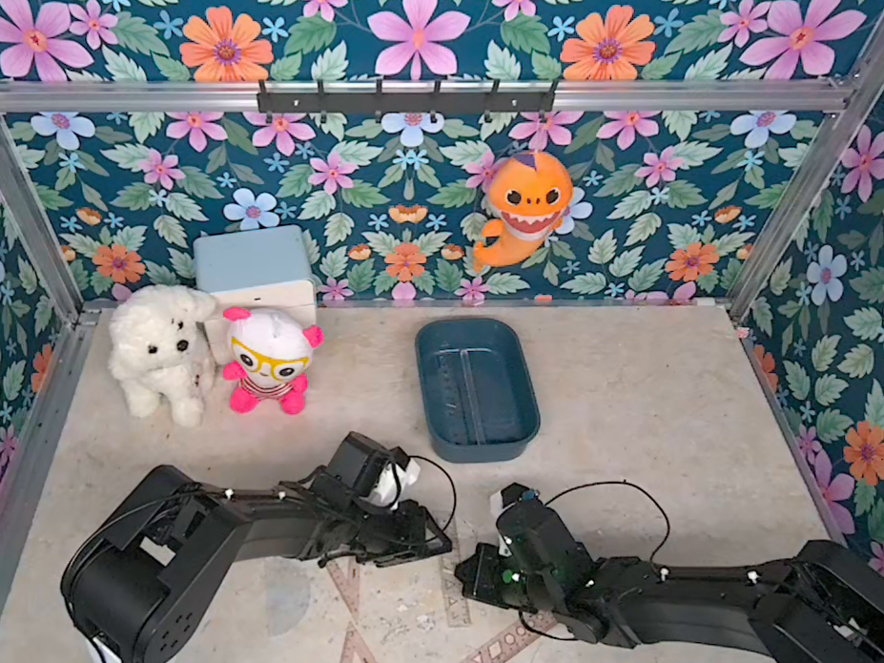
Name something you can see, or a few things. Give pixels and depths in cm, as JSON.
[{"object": "black hook rail", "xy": [273, 97], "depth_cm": 93.7}, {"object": "white plush dog", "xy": [158, 352], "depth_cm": 95.1}, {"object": "pink white toy figure", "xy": [270, 352], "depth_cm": 96.0}, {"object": "orange shark plush toy", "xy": [528, 195], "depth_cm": 99.0}]
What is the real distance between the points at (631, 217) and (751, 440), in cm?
39.3
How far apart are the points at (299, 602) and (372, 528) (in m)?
0.162
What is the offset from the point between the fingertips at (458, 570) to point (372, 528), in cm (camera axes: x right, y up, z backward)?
-11.3, 7.7, 9.1
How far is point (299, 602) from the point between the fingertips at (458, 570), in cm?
21.0
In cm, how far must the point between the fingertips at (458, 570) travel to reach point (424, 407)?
23.5
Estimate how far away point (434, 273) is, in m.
1.220
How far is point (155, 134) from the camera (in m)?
1.011
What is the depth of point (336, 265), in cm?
120.9
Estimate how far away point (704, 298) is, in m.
1.255
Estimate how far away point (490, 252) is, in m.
1.123
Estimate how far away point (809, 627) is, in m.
0.469
